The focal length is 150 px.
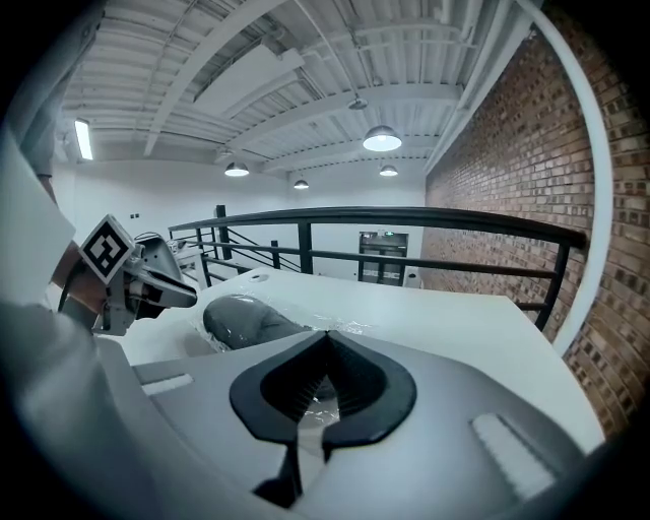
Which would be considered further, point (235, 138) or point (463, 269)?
point (235, 138)

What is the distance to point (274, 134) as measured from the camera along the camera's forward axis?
9.951ft

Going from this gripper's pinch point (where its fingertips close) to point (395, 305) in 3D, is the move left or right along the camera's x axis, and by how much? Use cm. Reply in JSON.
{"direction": "right", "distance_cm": 15.3}

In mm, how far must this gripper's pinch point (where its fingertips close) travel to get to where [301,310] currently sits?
207

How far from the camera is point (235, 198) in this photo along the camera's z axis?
4.169m

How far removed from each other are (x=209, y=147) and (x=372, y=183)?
17.496 feet

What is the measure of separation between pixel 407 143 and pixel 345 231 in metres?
3.539

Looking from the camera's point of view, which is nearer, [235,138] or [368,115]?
[368,115]

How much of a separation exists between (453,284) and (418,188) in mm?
4052

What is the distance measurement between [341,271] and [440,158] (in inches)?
187.07

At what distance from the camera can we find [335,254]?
785 mm

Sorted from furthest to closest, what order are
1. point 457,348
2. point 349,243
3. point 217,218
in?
point 349,243
point 217,218
point 457,348

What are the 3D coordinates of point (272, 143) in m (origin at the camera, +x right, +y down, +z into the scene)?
(-1.469, -3.055, 3.500)

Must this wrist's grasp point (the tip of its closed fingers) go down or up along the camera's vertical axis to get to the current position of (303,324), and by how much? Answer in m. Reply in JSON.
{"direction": "down", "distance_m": 0.069}

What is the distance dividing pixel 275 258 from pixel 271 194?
8.815ft

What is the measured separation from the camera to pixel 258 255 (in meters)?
3.994

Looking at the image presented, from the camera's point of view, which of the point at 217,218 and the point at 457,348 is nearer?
the point at 457,348

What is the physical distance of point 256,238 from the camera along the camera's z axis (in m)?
4.561

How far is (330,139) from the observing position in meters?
3.584

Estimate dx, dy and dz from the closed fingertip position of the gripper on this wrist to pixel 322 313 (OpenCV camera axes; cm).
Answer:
(-0.1, 6.0, 18.3)

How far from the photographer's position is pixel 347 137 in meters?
3.487

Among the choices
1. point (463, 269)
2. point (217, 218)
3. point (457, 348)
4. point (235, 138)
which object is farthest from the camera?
point (235, 138)

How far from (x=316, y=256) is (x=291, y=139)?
13.498 ft

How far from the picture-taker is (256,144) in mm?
3409

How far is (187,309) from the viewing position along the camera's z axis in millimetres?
274

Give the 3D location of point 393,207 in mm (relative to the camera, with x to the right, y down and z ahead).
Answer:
(275, -198, 587)

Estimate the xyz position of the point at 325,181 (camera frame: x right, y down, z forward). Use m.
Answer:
(-0.047, -2.980, 5.764)
